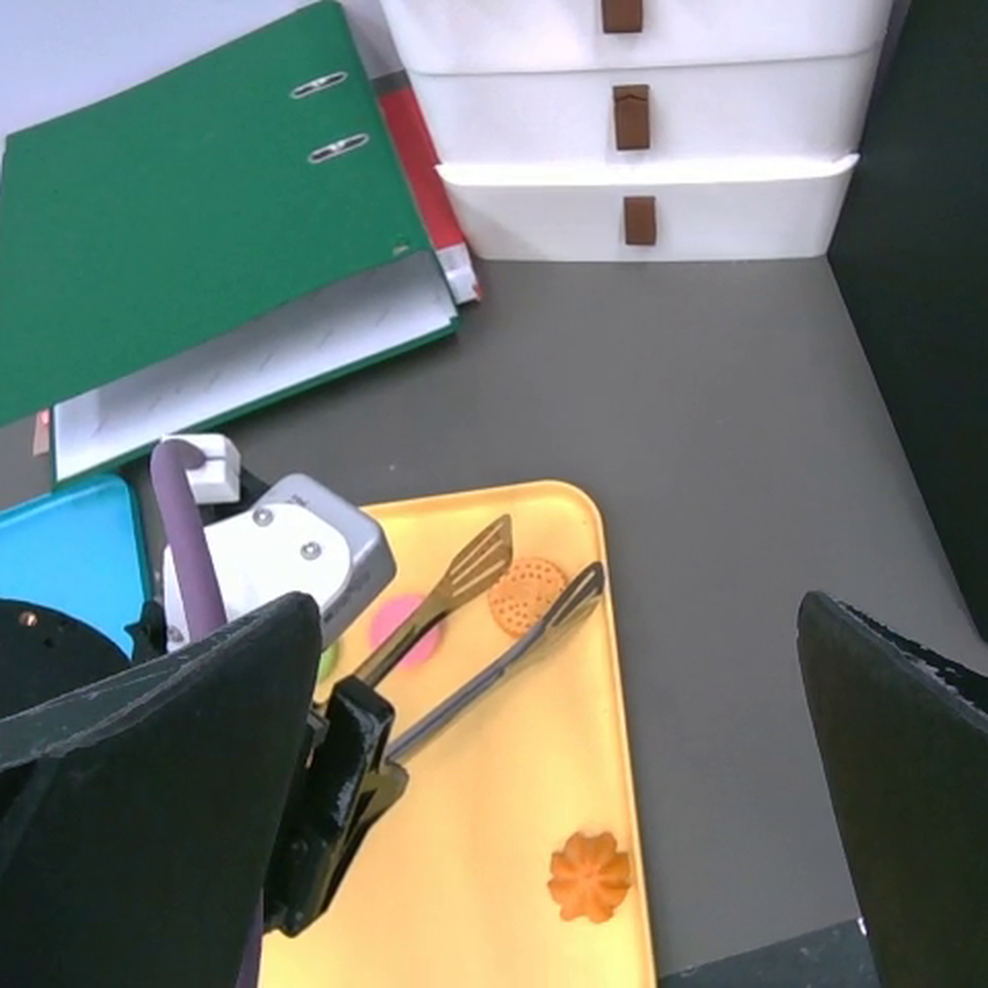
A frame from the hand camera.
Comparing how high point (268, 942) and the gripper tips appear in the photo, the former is lower.
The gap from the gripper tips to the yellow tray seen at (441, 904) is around 34 cm.
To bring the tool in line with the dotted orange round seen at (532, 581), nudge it left.
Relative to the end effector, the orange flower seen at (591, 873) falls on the right.
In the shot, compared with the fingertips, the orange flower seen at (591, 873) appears lower.
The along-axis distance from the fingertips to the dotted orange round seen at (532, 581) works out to 19 cm.
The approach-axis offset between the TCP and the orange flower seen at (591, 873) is 4 cm.
